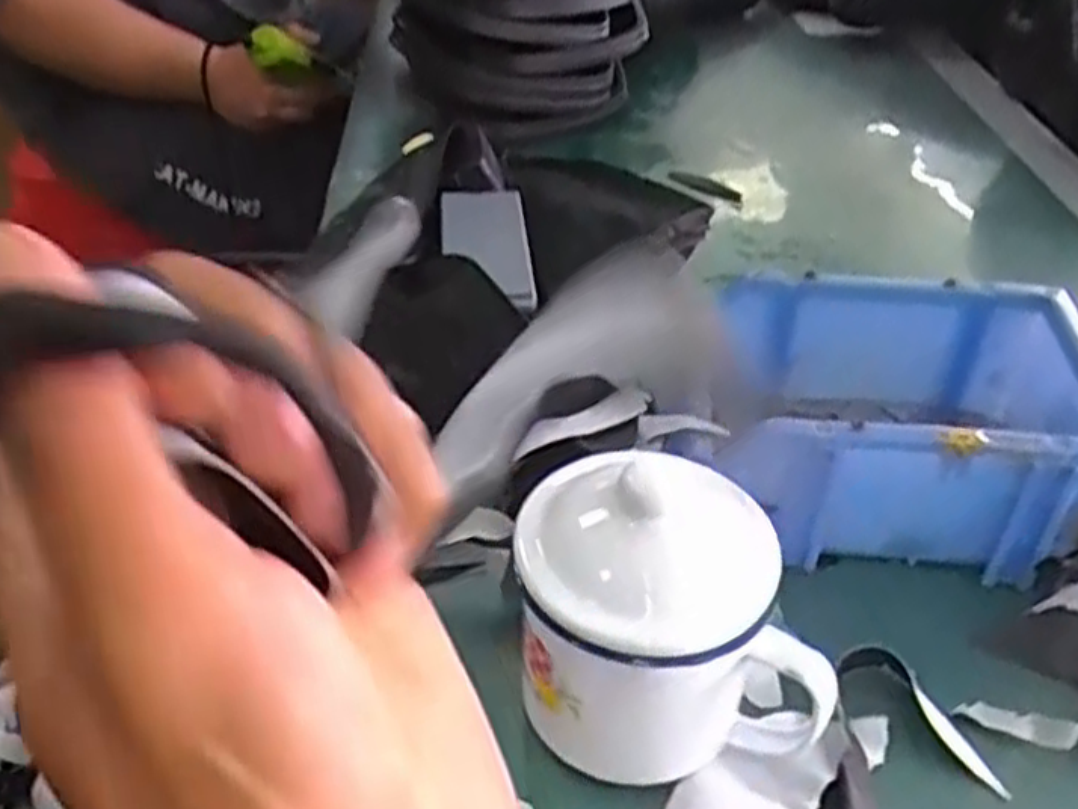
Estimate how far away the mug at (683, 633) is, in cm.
34.5
